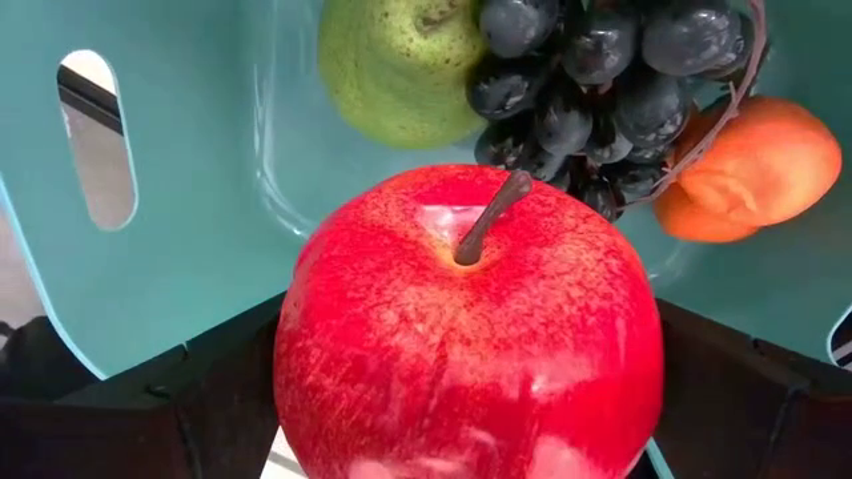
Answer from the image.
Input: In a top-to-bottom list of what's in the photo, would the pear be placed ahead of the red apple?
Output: yes
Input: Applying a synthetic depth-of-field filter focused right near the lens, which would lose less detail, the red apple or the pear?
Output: the red apple
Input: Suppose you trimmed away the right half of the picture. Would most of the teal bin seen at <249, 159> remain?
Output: yes
